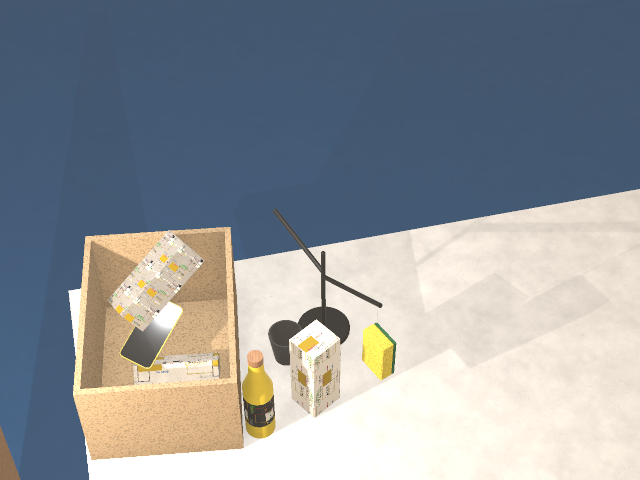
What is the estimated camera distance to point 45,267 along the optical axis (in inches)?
142.01

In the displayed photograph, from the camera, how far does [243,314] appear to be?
2484mm

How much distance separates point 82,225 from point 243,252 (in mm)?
550

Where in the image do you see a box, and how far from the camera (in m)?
(179, 369), 2.281 m

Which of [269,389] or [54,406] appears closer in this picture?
[269,389]

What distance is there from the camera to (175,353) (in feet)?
7.900

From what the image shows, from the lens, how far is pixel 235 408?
214.7 cm

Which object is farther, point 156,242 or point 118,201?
point 118,201

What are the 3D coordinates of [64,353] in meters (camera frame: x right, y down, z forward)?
(-0.760, 0.338, 3.372)

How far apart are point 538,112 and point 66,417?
6.565ft

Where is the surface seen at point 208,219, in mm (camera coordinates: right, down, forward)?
(-369, -68, 3748)

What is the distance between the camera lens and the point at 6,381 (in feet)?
10.838

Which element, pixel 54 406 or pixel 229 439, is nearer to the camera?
pixel 229 439

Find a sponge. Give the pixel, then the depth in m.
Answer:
[378,351], 2.180 m

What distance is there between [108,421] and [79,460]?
3.429 ft

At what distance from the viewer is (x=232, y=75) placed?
4263mm

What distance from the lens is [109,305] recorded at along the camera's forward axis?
2492 mm

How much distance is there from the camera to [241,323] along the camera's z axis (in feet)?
8.092

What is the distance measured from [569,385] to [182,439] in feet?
2.630
